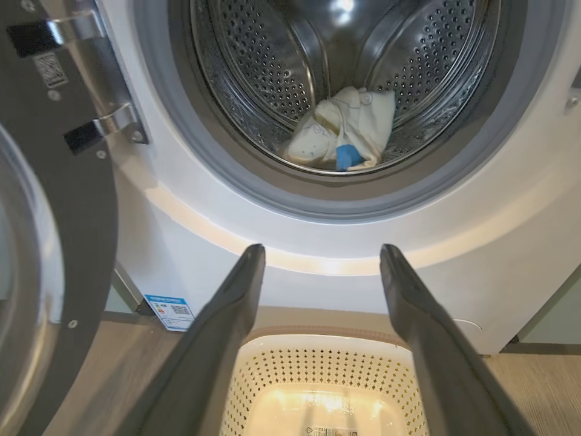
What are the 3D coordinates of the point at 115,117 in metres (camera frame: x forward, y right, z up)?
(0.279, -0.157, 0.091)

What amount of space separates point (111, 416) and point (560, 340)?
2.462 feet

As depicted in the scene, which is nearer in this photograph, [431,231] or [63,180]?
[63,180]

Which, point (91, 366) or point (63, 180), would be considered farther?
point (91, 366)

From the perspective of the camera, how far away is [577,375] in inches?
17.91

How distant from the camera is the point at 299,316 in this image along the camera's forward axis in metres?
0.468

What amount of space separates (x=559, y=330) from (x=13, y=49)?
68.2 cm

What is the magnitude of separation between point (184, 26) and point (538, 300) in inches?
20.42

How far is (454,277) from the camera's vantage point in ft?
1.151

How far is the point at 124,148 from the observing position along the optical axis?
0.318 metres

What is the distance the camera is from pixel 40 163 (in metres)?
0.225

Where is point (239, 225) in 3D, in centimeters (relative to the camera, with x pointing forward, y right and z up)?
(37.8, -6.2, -1.0)

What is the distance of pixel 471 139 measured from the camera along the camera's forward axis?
252mm

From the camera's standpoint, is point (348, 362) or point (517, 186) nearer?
point (517, 186)

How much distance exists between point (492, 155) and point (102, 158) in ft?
1.170

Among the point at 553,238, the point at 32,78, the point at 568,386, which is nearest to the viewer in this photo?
the point at 32,78

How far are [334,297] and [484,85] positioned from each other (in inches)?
12.47

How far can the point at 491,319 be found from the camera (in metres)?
0.402

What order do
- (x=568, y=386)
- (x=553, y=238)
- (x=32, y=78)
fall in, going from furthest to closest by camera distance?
(x=568, y=386) > (x=553, y=238) > (x=32, y=78)

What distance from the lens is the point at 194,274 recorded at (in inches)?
17.26

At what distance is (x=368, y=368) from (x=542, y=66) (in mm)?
437

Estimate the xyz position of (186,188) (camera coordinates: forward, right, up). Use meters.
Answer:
(0.350, -0.117, 0.034)

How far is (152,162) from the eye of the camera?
1.100 feet
